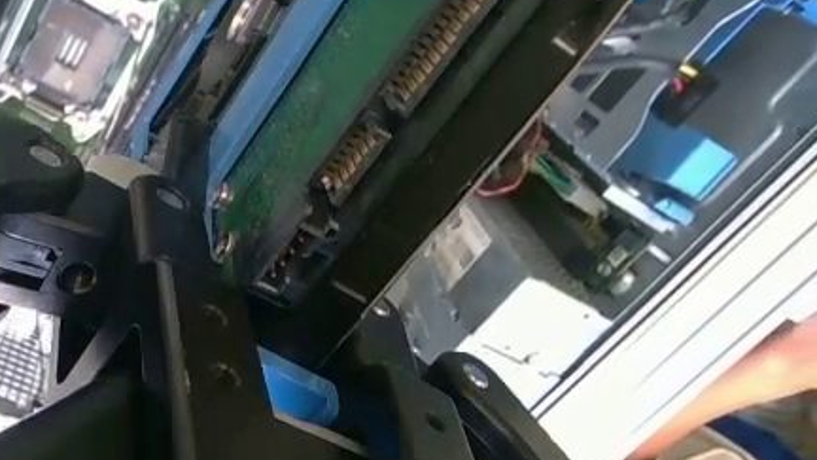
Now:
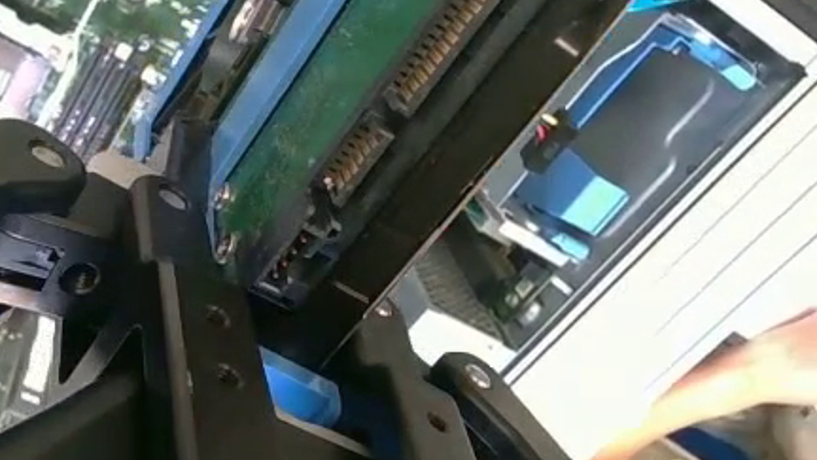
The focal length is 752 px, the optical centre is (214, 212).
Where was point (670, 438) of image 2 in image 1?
[710, 425]
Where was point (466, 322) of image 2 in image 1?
[563, 291]
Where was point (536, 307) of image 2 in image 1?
[629, 277]
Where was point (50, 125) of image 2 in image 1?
[125, 97]
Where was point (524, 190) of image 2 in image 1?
[630, 153]
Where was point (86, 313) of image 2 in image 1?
on the gripper
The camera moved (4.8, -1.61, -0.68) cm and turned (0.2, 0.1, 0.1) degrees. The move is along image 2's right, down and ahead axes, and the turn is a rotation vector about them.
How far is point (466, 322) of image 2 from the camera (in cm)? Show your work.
In image 1: (563, 291)
Lens distortion: small
With the camera's turn undone = (563, 291) rotated by (-0.2, -0.1, -0.1) degrees = (562, 293)
Disparity in x = 562 - 466 = 96 px
Pixels from centre = 562 - 214 = 348 px
Depth = (focal length * move right - pixels from centre * move ahead) / disparity = (752 * 4.8 - 348 * (-0.68)) / 96 = (3609.6 - (-236.64)) / 96 = 3846.24 / 96 = 40.1 cm
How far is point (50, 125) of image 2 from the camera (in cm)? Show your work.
In image 1: (125, 97)
Lens distortion: small
With the camera's turn undone = (125, 97) rotated by (-0.2, -0.1, -0.1) degrees = (124, 100)
Disparity in x = 124 - 50 = 74 px
Pixels from centre = 124 - 214 = -90 px
Depth = (focal length * move right - pixels from centre * move ahead) / disparity = (752 * 4.8 - (-90) * (-0.68)) / 74 = (3609.6 - 61.2) / 74 = 3548.4 / 74 = 48.0 cm
